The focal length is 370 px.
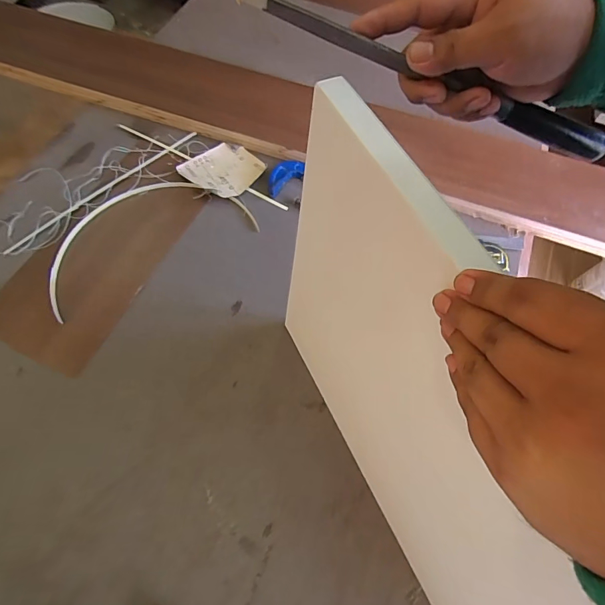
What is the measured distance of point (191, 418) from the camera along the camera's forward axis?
1.883 feet

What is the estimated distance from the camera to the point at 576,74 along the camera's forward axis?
0.260m

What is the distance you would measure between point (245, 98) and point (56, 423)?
72.0 cm

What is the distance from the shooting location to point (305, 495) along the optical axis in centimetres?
53.0

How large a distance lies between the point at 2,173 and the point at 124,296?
0.948 metres

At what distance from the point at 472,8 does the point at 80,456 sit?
684mm

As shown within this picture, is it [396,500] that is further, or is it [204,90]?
[204,90]

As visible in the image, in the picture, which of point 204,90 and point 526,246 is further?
point 204,90

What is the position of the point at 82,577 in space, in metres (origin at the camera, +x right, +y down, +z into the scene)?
(-0.286, 0.358, 0.480)

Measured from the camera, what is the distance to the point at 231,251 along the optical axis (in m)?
0.707

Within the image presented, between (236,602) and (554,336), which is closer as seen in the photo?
(554,336)

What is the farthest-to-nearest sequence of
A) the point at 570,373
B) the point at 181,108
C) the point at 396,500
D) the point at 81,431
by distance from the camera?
the point at 181,108 > the point at 81,431 > the point at 396,500 > the point at 570,373

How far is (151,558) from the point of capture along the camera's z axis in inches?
19.18

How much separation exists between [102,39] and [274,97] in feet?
1.527

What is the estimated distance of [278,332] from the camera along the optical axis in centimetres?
63.4

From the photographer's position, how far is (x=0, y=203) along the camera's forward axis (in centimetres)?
70.8

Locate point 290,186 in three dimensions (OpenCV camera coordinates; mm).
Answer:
(-25, -239, 759)

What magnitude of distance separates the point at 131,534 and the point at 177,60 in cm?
94.4

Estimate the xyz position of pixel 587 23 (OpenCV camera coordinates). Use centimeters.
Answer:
(18.2, -17.9, 23.6)

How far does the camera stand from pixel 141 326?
61.4cm

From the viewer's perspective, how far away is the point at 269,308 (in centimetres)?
65.5

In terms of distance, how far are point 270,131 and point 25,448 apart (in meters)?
0.714

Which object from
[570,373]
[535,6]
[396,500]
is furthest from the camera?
[396,500]
